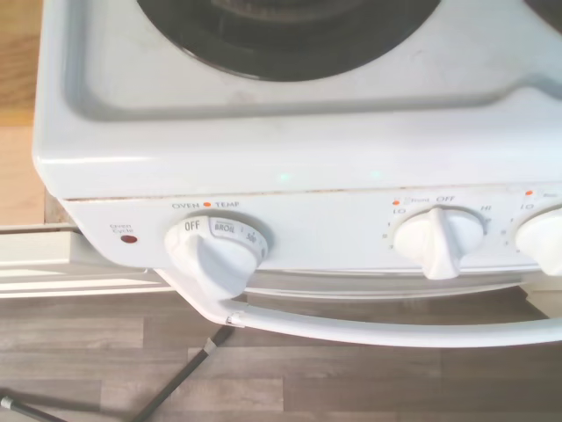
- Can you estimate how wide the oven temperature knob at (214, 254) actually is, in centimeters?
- Roughly 4 centimeters.
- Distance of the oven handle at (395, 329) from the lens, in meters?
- Looks like 0.39 meters.
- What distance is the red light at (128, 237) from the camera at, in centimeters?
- It's roughly 32 centimeters from the lens.
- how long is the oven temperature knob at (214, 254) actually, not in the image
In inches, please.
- That's around 2 inches.
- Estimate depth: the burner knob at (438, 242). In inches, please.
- 11 inches from the camera.
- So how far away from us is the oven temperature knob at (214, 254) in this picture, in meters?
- That's 0.29 meters.
